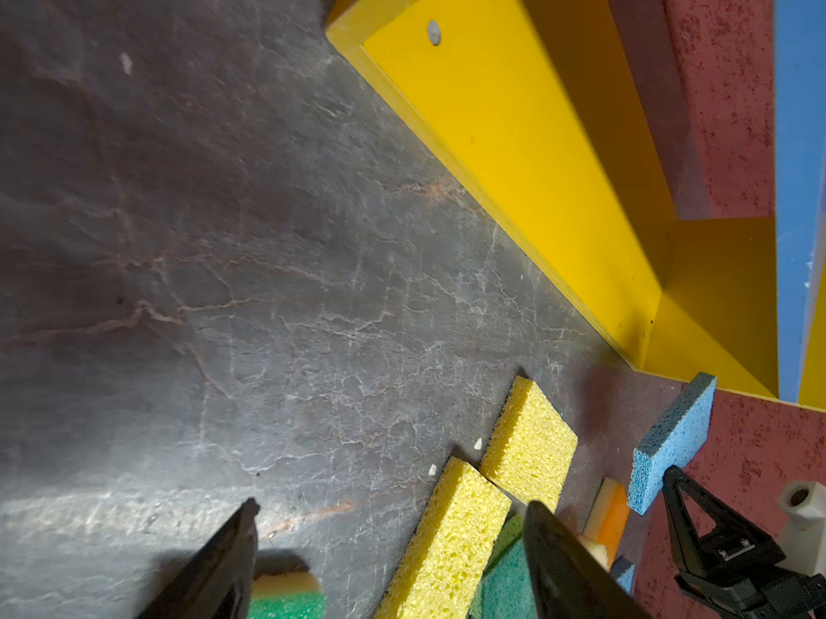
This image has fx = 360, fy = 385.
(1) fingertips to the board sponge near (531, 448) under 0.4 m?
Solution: Yes
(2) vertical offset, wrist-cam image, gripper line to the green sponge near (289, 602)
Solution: Down by 0.082 m
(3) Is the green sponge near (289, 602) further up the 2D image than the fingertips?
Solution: No
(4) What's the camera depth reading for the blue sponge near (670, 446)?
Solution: 0.324 m
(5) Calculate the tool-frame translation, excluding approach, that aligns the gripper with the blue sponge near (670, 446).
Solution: Right by 0.255 m / down by 0.153 m
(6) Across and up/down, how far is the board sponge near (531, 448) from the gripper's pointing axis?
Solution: Right by 0.114 m / down by 0.126 m
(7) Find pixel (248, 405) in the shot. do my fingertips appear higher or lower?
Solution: Lower
